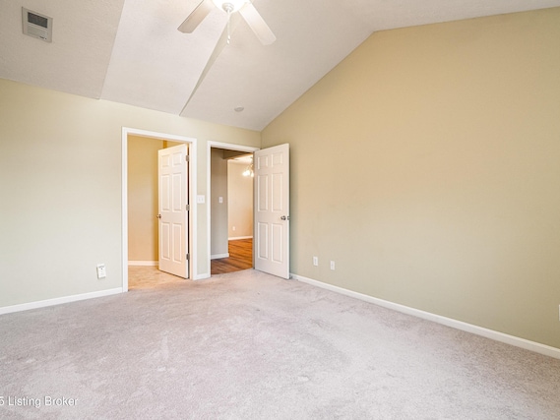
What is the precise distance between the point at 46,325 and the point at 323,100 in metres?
4.00

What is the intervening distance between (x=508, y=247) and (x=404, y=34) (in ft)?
7.67

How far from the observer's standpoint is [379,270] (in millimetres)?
3222

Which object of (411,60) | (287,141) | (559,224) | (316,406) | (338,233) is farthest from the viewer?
(287,141)

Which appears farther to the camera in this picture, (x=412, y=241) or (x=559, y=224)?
(x=412, y=241)

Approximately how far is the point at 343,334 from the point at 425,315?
38.6 inches

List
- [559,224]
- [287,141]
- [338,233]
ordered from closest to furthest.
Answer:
[559,224] < [338,233] < [287,141]

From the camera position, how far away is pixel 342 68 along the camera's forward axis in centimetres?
358

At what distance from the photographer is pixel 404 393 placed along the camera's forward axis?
170 centimetres

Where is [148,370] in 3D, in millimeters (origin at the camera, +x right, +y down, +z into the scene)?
(-914, 1116, 1952)

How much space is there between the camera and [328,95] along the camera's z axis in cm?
377

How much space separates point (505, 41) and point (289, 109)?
268 cm

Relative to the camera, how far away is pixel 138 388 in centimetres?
176

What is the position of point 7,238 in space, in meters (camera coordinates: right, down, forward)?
(-2.82, 0.30, 2.93)

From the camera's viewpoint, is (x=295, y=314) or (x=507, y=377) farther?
(x=295, y=314)

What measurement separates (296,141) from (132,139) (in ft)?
10.4

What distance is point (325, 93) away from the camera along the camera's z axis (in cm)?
381

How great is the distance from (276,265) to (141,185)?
3026 mm

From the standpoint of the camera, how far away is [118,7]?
241 cm

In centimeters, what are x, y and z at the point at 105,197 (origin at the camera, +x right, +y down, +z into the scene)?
(-216, -16, 350)

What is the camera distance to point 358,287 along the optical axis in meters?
3.44

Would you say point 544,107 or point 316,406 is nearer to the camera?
point 316,406

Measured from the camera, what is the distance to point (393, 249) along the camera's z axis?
10.2ft
